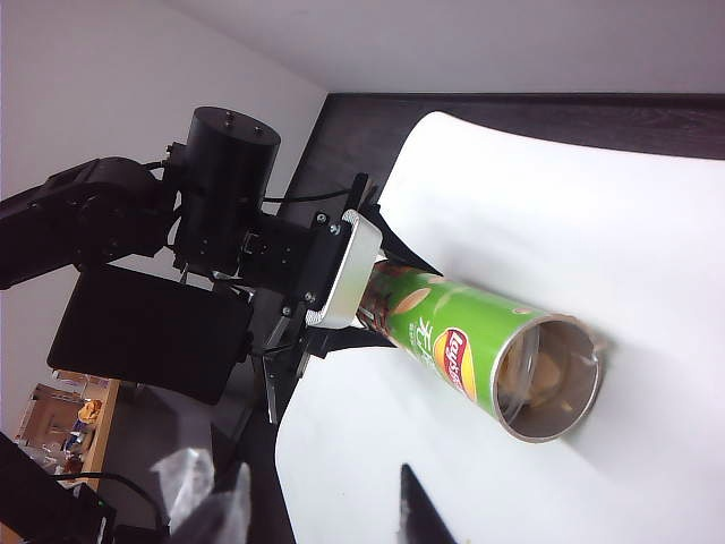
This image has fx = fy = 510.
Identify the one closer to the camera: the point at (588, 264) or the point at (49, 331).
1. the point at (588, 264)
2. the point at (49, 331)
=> 1
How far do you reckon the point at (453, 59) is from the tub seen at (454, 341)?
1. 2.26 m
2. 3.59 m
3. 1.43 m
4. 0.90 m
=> 3
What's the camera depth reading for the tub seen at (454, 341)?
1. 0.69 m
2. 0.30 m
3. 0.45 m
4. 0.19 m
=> 2
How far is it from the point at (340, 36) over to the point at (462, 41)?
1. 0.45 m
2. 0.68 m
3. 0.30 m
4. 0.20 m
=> 2
